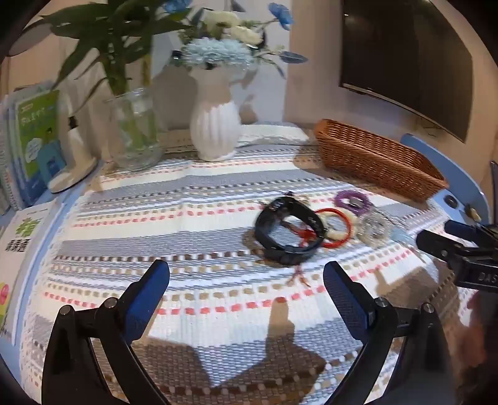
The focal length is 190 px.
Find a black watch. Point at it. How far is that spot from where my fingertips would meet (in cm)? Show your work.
Where the fingertips would meet: pixel (246, 257), depth ~ 13.1 cm
Black watch: pixel (284, 207), depth ~ 18.9 cm
Ahead = object depth - fingertip depth = 18.9 - 13.1 = 5.8 cm
Right of the fingertips ~ 3.7 cm
Down from the fingertips ~ -3.5 cm
Total distance = sqrt(ahead**2 + right**2 + down**2) = sqrt(5.8**2 + 3.7**2 + (-3.5)**2) = 7.7 cm
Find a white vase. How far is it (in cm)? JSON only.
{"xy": [215, 121], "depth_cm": 28.6}
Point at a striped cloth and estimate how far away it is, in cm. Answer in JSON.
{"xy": [236, 331], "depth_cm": 12.3}
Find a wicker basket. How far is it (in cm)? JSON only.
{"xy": [372, 158], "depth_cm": 24.8}
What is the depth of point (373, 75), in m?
0.289
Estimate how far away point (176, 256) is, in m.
0.176
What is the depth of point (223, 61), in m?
0.215
